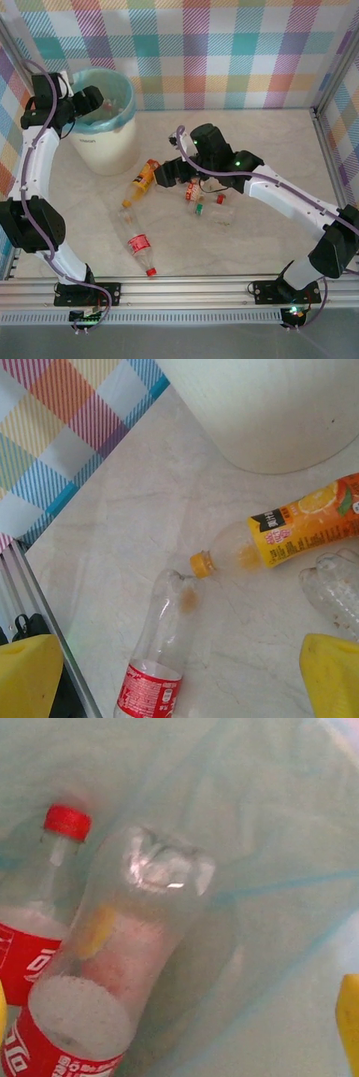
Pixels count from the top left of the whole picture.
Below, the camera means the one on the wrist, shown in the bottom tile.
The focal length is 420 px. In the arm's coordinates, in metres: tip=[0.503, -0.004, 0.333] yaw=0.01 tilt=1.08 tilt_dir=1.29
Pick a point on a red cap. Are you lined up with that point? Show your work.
Red cap: pixel (68, 822)
Going straight down, the gripper lands at: (25, 1053)
Offset right in the image ≈ 0.004 m
Offset up in the image ≈ 0.139 m
Image right, in the arm's axes = (cos(yaw), sin(yaw)) = (cos(0.01), sin(0.01)) = (1.000, 0.010)
Image up, in the arm's axes = (-sin(yaw), cos(yaw)) = (-0.010, 1.000)
Move = offset right × image right + offset up × image up = 0.004 × (1.000, 0.010) + 0.139 × (-0.010, 1.000) = (0.003, 0.139) m
Goal = tip + move = (0.503, -0.004) + (0.003, 0.139) = (0.506, 0.135) m
Length of the move = √(0.003² + 0.139²) = 0.139 m
Lined up (within 0.02 m)? 0.139 ≥ 0.02, so no
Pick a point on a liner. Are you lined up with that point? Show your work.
Liner: pixel (292, 824)
Going straight down, the gripper lands at: (25, 1053)
Offset right in the image ≈ 0.100 m
Offset up in the image ≈ 0.104 m
Image right, in the arm's axes = (cos(yaw), sin(yaw)) = (cos(0.01), sin(0.01)) = (1.000, 0.010)
Image up, in the arm's axes = (-sin(yaw), cos(yaw)) = (-0.010, 1.000)
Move = offset right × image right + offset up × image up = 0.100 × (1.000, 0.010) + 0.104 × (-0.010, 1.000) = (0.099, 0.105) m
Goal = tip + move = (0.503, -0.004) + (0.099, 0.105) = (0.602, 0.101) m
Length of the move = √(0.099² + 0.105²) = 0.144 m
Lined up (within 0.02 m)? 0.144 ≥ 0.02, so no
